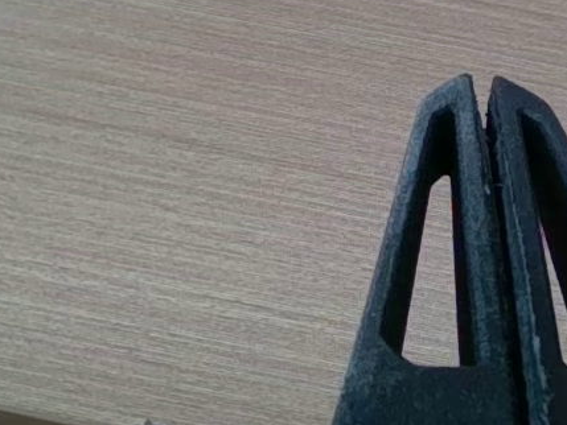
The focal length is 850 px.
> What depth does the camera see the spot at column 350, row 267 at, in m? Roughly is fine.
0.21
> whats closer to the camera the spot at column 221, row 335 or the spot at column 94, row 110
spot at column 221, row 335
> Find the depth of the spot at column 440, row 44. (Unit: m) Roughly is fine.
0.25
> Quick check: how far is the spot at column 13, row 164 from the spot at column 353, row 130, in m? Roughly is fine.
0.09
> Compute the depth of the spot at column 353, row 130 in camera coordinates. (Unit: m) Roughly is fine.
0.24
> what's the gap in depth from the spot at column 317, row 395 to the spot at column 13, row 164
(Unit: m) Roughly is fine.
0.04
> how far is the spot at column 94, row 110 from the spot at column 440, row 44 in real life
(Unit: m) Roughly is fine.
0.10
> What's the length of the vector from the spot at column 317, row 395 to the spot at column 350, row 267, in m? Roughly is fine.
0.03
